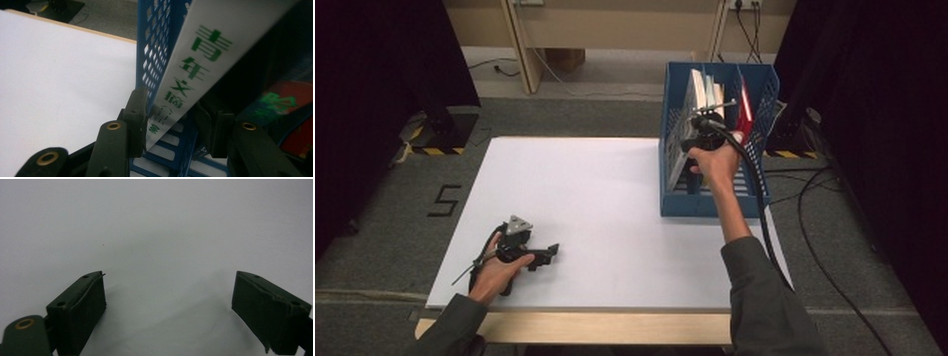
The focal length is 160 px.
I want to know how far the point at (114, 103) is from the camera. 12 inches, roughly.
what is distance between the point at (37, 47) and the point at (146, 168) Straight line: 14 inches.
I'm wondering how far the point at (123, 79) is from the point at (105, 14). Around 53 inches, point to point.
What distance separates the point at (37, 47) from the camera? I'd say 14 inches.
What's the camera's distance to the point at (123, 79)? Somewhere near 13 inches.
